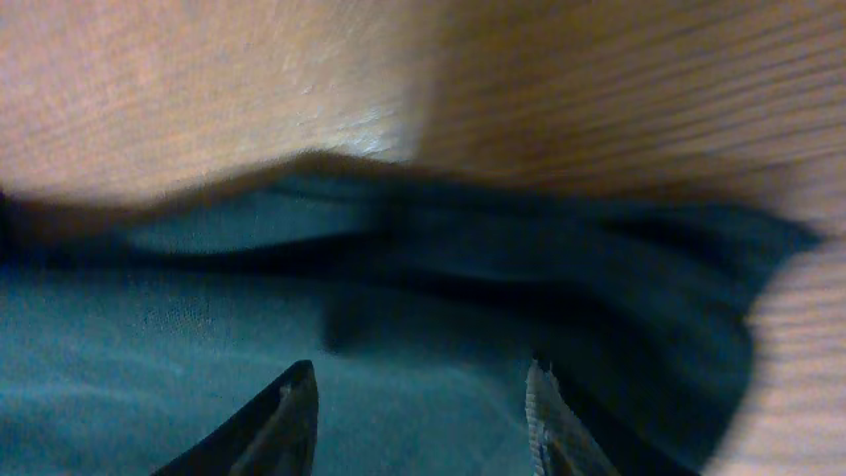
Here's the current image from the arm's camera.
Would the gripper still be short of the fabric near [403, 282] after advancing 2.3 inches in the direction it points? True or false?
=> false
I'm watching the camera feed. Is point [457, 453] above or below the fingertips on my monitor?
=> below
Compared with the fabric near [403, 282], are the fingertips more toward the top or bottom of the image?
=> bottom
